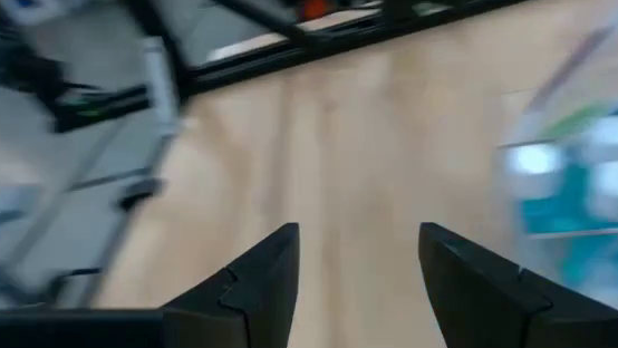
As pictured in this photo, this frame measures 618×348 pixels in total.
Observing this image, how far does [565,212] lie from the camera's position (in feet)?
0.565

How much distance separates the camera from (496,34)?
18.29 inches

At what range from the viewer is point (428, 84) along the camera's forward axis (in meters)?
0.428

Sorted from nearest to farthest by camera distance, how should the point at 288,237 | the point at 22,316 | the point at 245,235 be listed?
1. the point at 22,316
2. the point at 288,237
3. the point at 245,235

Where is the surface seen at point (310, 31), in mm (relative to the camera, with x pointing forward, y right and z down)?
(561, 3, -222)

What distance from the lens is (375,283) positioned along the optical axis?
262 millimetres

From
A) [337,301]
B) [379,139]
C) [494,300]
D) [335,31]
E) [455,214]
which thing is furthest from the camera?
[335,31]

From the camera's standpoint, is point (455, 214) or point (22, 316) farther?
point (455, 214)

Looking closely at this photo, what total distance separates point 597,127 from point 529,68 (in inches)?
9.98

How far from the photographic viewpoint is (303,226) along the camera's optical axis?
1.066ft

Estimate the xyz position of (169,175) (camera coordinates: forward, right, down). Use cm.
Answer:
(45.6, -17.4, 0.2)

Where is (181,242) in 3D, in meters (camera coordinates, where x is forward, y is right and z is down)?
(0.361, -0.126, 0.068)

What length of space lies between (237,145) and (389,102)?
0.197 meters

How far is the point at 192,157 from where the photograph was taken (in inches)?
18.49

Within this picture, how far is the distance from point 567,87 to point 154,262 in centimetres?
44.5

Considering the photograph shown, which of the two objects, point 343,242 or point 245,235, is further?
point 245,235

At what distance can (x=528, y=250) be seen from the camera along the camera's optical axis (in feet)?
0.801

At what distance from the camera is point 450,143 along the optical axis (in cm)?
34.4

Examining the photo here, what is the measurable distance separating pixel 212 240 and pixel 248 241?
4.0cm

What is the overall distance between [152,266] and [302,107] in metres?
0.259

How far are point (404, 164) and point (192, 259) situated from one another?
0.720ft

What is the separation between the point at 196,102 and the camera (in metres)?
0.593

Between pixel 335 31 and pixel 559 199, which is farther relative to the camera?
pixel 335 31
